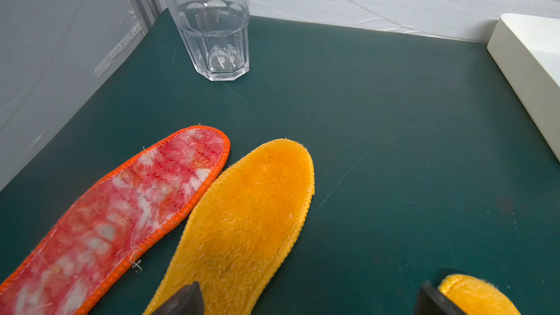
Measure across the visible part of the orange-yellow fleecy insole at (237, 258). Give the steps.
Real span ≈ 6.7 cm
Endpoints: (184, 231), (272, 276)
Span in the image = √((272 − 184)² + (276 − 231)²) = 99 px
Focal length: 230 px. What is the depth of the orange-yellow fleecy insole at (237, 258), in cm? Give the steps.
Distance = focal length × real span / span in the image = 230 × 6.7 / 99 = 15.6 cm
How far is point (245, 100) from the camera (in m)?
0.247
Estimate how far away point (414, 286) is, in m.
0.154
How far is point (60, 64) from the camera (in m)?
0.263
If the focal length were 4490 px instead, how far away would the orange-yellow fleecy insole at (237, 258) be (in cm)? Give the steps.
Distance = focal length × real span / span in the image = 4490 × 6.7 / 99 = 303.9 cm
